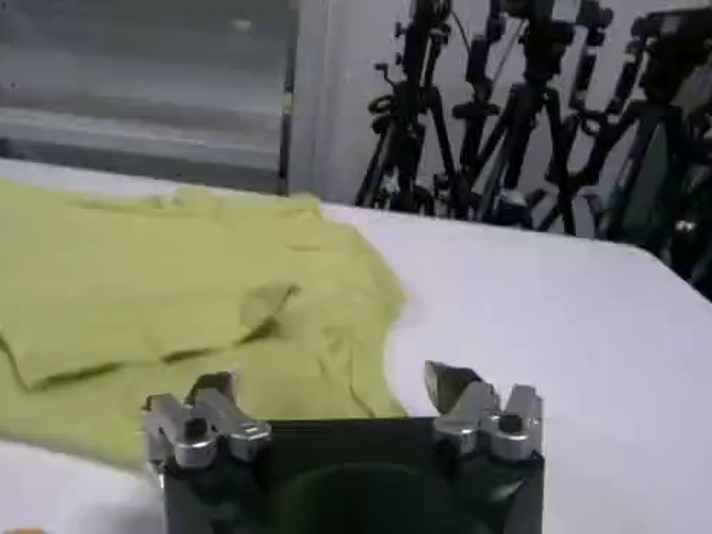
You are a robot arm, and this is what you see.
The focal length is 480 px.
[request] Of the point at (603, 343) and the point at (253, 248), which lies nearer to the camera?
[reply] The point at (603, 343).
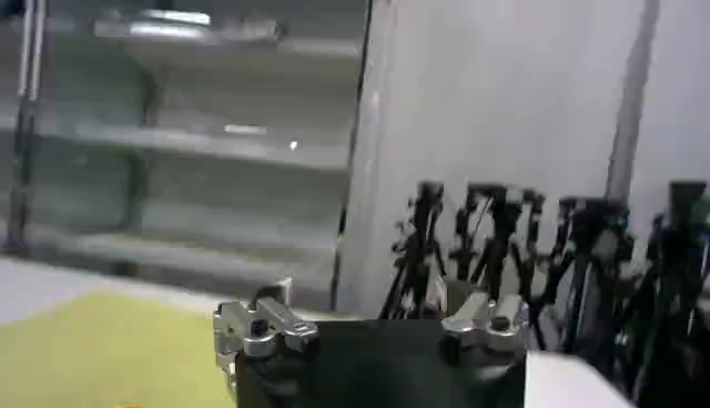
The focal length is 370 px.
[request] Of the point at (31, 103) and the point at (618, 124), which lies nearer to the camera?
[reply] The point at (31, 103).
